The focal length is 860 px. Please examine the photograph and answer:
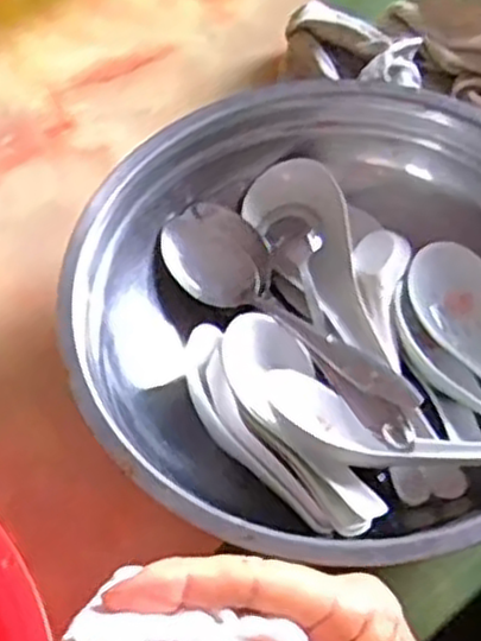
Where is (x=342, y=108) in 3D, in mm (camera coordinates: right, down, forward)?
(55, -114, 482)

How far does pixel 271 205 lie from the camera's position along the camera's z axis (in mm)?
495

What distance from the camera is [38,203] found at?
1.746ft

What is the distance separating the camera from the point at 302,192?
0.483m

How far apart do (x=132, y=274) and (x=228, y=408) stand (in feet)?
0.303

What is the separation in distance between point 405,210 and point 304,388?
129 mm

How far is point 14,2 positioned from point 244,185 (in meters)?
0.255

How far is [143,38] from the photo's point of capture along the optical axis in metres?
0.603

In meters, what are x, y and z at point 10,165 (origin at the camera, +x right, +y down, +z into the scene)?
(-0.142, -0.094, 0.545)

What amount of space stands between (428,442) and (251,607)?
0.161 meters

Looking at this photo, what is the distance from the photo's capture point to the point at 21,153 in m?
0.549

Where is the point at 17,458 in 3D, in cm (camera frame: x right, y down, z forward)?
(-11.7, 7.3, 44.7)

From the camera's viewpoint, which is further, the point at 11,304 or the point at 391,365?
the point at 11,304

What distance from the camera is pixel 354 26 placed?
57.0 centimetres

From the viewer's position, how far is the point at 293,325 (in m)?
0.440

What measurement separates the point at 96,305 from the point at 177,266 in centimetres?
5.7

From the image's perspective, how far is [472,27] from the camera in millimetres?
562

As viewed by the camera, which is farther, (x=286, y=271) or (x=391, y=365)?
(x=286, y=271)

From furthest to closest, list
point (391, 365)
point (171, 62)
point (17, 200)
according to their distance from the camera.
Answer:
point (171, 62)
point (17, 200)
point (391, 365)

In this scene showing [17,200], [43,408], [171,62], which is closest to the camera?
[43,408]

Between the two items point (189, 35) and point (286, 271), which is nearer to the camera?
point (286, 271)

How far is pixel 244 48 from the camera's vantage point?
591 mm

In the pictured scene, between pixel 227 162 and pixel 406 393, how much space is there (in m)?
0.170
